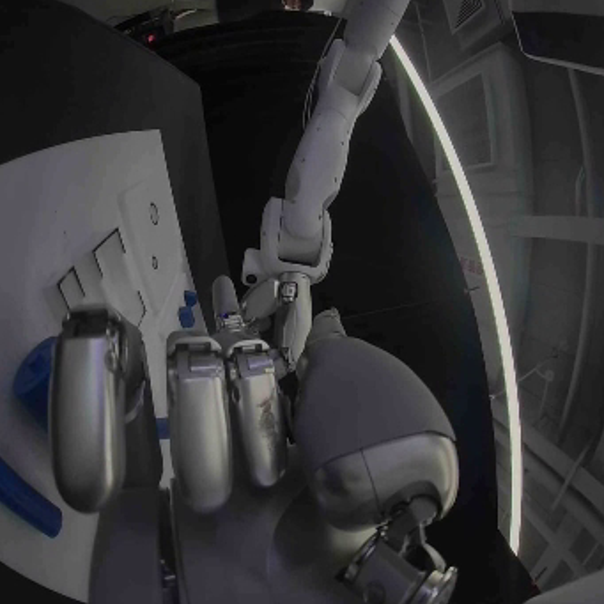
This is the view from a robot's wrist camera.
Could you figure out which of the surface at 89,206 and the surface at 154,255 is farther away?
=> The surface at 154,255
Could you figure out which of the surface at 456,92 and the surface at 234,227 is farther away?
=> The surface at 456,92
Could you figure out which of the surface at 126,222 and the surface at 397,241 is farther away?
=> The surface at 397,241
